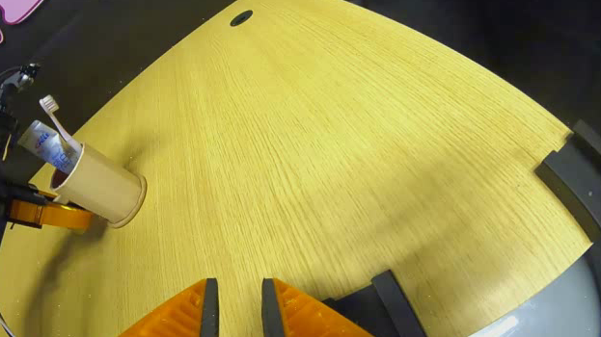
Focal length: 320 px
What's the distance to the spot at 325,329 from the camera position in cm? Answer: 10.3
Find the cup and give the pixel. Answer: 100,184
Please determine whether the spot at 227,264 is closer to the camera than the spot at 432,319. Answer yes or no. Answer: no
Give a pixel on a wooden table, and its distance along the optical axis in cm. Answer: 338,160, 23.6 centimeters
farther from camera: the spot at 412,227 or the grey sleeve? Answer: not found
